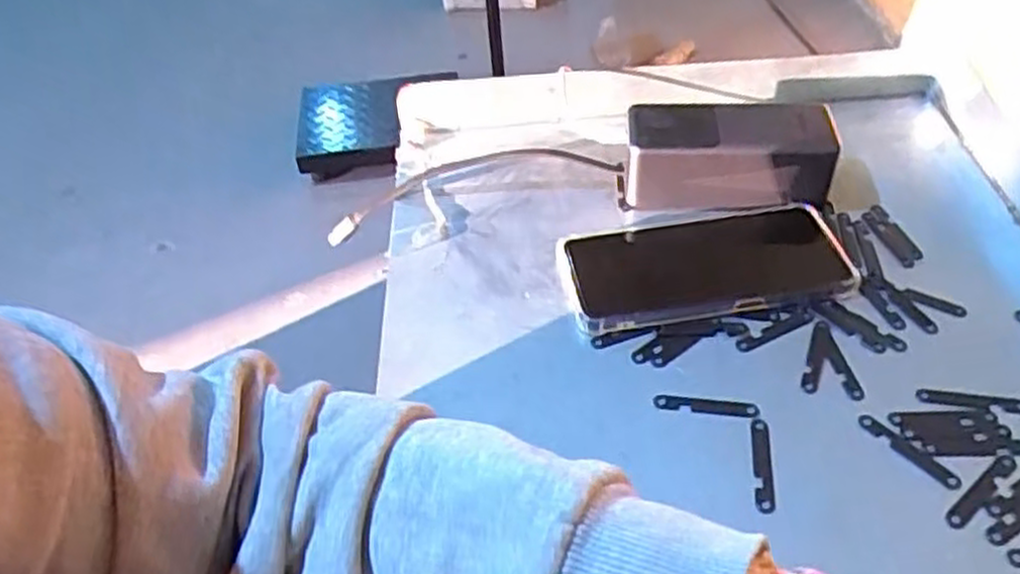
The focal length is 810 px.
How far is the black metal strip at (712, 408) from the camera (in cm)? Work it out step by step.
Edges: (652, 401), (759, 411)
True span ≈ 5.6 cm
Span in pixels = √((759 - 652)² + (411 - 401)²) = 107 px
Depth = focal length · true span / span in pixels = 810 · 5.6 / 107 = 42.4 cm
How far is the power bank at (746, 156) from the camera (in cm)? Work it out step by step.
Edges: (628, 156), (840, 156)
True span ≈ 13.9 cm
Span in pixels = 840 - 628 = 212 px
Depth = focal length · true span / span in pixels = 810 · 13.9 / 212 = 53.1 cm
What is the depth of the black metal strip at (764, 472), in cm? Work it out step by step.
Edges: (758, 418), (766, 513)
True span ≈ 4.6 cm
Span in pixels = √((766 - 758)² + (513 - 418)²) = 95 px
Depth = focal length · true span / span in pixels = 810 · 4.6 / 95 = 39.2 cm
